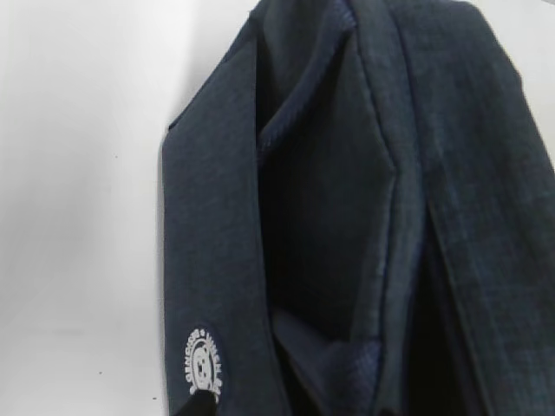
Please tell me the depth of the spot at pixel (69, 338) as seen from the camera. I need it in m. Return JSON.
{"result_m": 0.259}

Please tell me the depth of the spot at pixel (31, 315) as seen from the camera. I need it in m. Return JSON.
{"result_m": 0.256}

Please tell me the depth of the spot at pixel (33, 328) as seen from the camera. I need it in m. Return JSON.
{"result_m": 0.255}

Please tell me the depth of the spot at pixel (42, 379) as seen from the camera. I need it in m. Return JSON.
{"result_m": 0.248}

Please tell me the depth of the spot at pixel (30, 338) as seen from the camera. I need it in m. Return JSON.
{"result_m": 0.253}

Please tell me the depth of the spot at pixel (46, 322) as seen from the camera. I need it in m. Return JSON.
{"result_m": 0.257}

